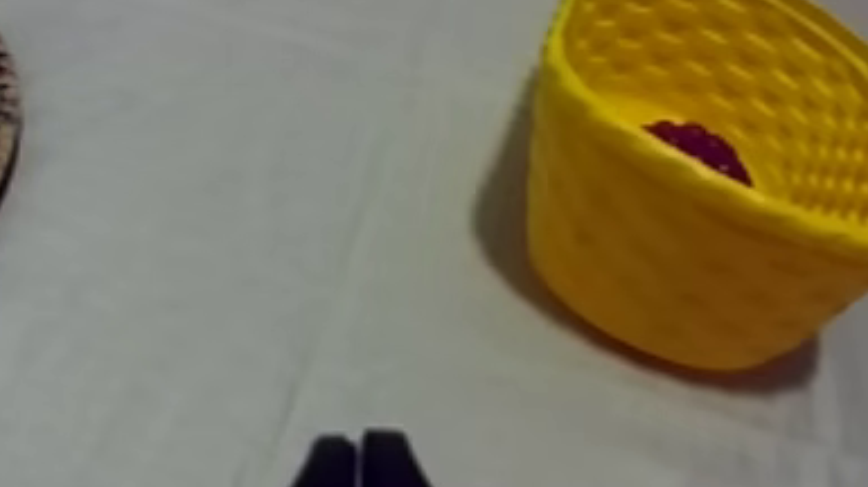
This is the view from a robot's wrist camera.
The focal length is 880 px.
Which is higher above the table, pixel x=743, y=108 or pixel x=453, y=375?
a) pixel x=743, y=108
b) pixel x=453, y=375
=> a)
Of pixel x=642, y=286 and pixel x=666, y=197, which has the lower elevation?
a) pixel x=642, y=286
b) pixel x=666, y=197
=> a)
